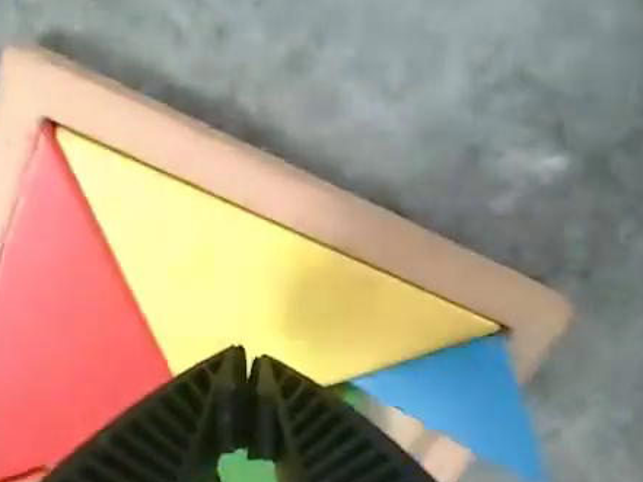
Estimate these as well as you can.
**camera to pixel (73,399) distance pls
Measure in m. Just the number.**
0.14

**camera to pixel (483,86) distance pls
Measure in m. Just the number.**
0.13

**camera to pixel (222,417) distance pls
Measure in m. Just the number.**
0.11

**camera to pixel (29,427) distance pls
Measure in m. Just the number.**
0.14

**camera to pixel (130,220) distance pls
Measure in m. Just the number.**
0.13

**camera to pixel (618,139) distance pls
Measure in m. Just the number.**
0.14

